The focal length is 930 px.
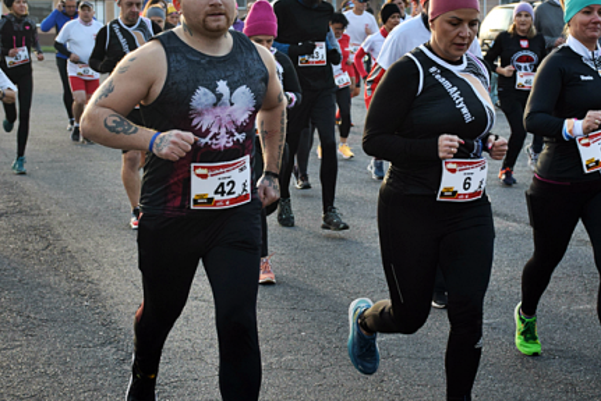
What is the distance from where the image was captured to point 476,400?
4.34 m

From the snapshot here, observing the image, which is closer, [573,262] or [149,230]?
[149,230]

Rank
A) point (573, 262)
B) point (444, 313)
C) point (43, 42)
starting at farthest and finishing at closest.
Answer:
point (43, 42) → point (573, 262) → point (444, 313)

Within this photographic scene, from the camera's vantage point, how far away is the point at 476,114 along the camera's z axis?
3926 millimetres

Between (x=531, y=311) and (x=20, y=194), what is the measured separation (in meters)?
6.39

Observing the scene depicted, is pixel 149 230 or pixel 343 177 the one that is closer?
pixel 149 230

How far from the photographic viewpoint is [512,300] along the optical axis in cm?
595

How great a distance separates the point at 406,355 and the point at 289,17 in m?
4.06

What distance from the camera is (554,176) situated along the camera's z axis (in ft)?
15.0

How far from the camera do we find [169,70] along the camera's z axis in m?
3.54

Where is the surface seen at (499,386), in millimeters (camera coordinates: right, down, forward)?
(965, 900, 4506)

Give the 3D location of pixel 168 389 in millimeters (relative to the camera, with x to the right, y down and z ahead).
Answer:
(-633, 904, 4529)

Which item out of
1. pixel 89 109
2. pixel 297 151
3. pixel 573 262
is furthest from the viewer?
pixel 297 151

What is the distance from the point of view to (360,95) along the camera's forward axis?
869 inches

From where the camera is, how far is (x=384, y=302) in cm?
422

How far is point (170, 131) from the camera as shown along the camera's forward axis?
11.3 ft

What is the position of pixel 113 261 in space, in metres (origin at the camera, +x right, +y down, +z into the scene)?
(-1.38, 0.45, 7.00)

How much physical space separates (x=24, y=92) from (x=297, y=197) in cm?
389

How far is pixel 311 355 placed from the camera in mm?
4956

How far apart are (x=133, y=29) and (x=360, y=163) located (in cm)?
365

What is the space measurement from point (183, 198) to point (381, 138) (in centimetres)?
91

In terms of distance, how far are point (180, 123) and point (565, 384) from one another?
7.54 ft
